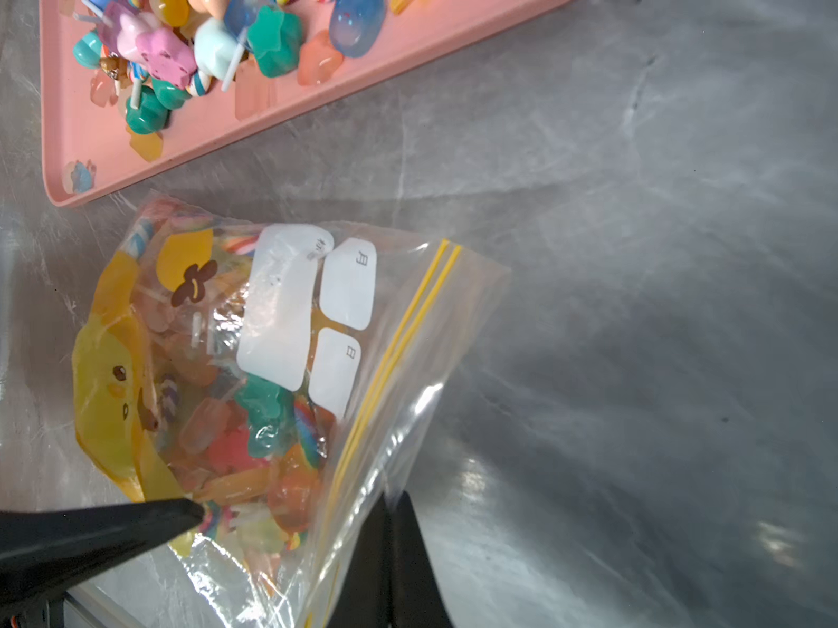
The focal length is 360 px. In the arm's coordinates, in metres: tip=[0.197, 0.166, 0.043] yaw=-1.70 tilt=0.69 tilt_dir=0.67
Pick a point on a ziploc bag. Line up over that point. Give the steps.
Ziploc bag: pixel (269, 346)
Spot straight below the gripper: (442, 463)
Error right in the image ≈ -0.054 m
Error up in the image ≈ 0.038 m
Image right, in the arm's axes = (cos(yaw), sin(yaw)) = (cos(-1.70), sin(-1.70)) = (-0.129, -0.992)
Image up, in the arm's axes = (-sin(yaw), cos(yaw)) = (0.992, -0.129)
Move = error right × image right + error up × image up = -0.054 × (-0.129, -0.992) + 0.038 × (0.992, -0.129) = (0.045, 0.049) m
Goal = tip + move = (0.197, 0.166) + (0.045, 0.049) = (0.242, 0.215) m
Length of the move = √(0.045² + 0.049²) = 0.067 m
Already lined up (within 0.02 m)? 0.067 ≥ 0.02, so no
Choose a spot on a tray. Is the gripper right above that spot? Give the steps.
Tray: pixel (86, 135)
Spot straight below the gripper: (442, 463)
Error right in the image ≈ -0.268 m
Error up in the image ≈ 0.165 m
Image right, in the arm's axes = (cos(yaw), sin(yaw)) = (cos(-1.70), sin(-1.70)) = (-0.129, -0.992)
Image up, in the arm's axes = (-sin(yaw), cos(yaw)) = (0.992, -0.129)
Move = error right × image right + error up × image up = -0.268 × (-0.129, -0.992) + 0.165 × (0.992, -0.129) = (0.198, 0.245) m
Goal = tip + move = (0.197, 0.166) + (0.198, 0.245) = (0.395, 0.411) m
Length of the move = √(0.198² + 0.245²) = 0.315 m
Lined up (within 0.02 m)? 0.315 ≥ 0.02, so no
